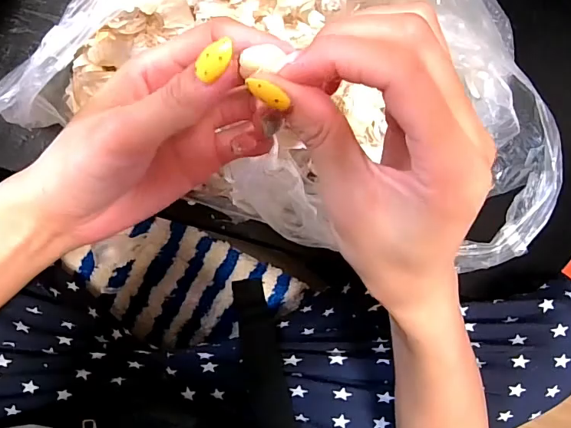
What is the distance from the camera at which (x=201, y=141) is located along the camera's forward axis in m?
0.21

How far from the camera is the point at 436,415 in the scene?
0.815ft

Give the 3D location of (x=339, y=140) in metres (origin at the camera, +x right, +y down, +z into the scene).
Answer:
(0.019, -0.025, 0.156)

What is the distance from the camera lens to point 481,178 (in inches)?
5.54

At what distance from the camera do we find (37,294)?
331 mm

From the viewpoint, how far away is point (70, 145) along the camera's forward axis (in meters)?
0.17

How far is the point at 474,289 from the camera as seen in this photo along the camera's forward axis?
38.2 centimetres

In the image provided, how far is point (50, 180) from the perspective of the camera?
17.2 centimetres

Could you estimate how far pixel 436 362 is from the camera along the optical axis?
0.706 feet

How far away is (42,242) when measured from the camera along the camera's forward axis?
19.4 cm
